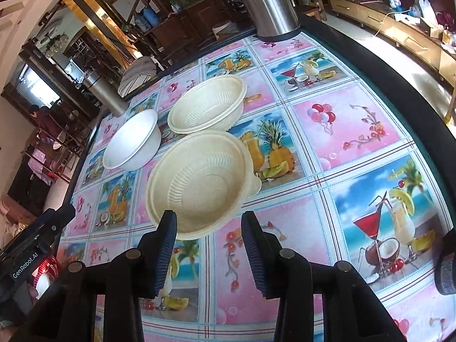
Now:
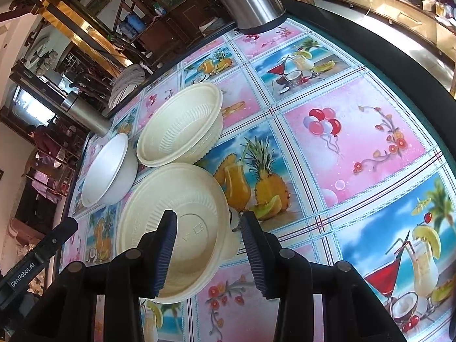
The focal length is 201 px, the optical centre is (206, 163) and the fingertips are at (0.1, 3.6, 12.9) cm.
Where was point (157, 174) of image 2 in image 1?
[186, 140]
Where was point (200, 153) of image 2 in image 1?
[224, 127]
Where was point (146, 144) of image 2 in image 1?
[175, 117]
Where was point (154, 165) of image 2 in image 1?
[185, 132]
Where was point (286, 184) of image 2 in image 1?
[292, 154]
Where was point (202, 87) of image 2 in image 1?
[228, 78]
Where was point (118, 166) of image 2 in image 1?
[148, 134]
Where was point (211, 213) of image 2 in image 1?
[231, 173]
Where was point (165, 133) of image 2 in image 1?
[192, 111]
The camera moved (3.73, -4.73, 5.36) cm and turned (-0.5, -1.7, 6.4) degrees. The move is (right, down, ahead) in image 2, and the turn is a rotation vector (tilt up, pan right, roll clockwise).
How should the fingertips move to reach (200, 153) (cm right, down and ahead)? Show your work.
In image 1: (224, 127)
Lens distortion: small
With the camera's turn undone = (224, 127) rotated by (0.5, 1.7, -6.4) degrees = (226, 123)
Disparity in y = 123 - 153 = -30 px
Pixels from centre = 123 - 163 = -40 px
Depth = (focal length * move down - pixels from centre * move ahead) / disparity = (201 * (-4.73) - (-40) * 5.36) / (-30) = (-950.73 - (-214.4)) / (-30) = -736.33 / (-30) = 24.5 cm
Right of the camera = (x - centre x) * depth / focal length = (200 - 206) * 24.5 / 201 = -0.7 cm
Down from the camera = (y - centre y) * depth / focal length = (153 - 163) * 24.5 / 201 = -1.2 cm
Offset = (right, down, depth) - fingertips = (-0.7, -1.2, 24.5) - (0.1, 3.6, 12.9) = (-0.8, -4.8, 11.6) cm
If I closed now, would that point be between the fingertips? no
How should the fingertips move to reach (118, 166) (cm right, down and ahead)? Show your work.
In image 1: (148, 134)
Lens distortion: too large to triangulate
Depth by eye ~ 28.1 cm
Right of the camera ~ -13.1 cm
Down from the camera ~ 0.3 cm
Offset = (right, down, depth) - fingertips = (-13.1, 0.3, 28.1) - (0.1, 3.6, 12.9) = (-13.2, -3.3, 15.2) cm
If I closed now, would that point be between the fingertips? no
